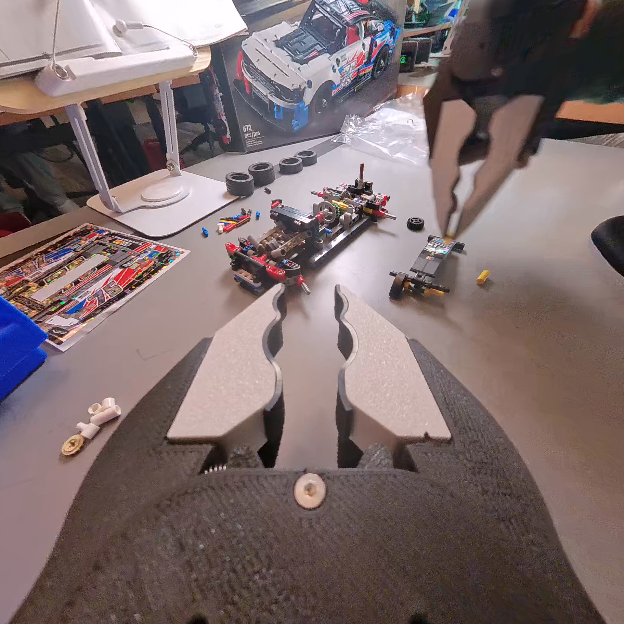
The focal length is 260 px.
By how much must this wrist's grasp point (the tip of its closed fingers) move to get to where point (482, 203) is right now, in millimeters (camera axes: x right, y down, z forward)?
(133, -70, 52)

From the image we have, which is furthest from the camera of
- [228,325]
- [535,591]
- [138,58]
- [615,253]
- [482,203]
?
[138,58]

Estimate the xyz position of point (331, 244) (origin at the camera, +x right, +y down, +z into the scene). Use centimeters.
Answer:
(2.3, -7.8, 30.2)

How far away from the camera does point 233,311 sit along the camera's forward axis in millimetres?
257

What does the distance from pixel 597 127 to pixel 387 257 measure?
0.574 metres

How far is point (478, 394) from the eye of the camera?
19.0 cm

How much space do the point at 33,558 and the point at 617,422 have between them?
35.8cm

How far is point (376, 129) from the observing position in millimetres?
537

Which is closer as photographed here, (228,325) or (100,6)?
(228,325)

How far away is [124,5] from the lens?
29.2 centimetres

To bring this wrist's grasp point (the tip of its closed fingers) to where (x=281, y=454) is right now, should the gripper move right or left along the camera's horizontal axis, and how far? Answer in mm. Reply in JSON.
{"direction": "left", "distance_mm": 20}

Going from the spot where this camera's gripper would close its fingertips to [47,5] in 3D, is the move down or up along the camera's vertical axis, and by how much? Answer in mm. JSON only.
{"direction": "up", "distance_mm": 261}

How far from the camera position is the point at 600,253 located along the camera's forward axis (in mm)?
283

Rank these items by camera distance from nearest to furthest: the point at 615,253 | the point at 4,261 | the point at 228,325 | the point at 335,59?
the point at 228,325, the point at 615,253, the point at 4,261, the point at 335,59

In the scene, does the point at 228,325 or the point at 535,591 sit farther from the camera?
the point at 228,325

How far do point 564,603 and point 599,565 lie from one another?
0.517 ft

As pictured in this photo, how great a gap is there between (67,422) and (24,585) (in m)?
0.089

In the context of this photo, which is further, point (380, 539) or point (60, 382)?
point (60, 382)

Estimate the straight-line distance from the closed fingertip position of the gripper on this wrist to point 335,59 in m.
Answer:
0.607

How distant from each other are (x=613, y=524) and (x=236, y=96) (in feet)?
2.266

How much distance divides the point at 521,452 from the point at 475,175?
0.643 feet

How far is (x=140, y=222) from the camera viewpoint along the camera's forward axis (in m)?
0.374

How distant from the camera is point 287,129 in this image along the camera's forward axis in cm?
55.6

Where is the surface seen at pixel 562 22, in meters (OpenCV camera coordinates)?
(0.158, -0.183, 0.166)

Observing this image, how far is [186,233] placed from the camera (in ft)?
1.169

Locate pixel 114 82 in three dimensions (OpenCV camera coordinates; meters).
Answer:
(-0.213, -0.248, 0.283)

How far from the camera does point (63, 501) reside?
15.9 centimetres
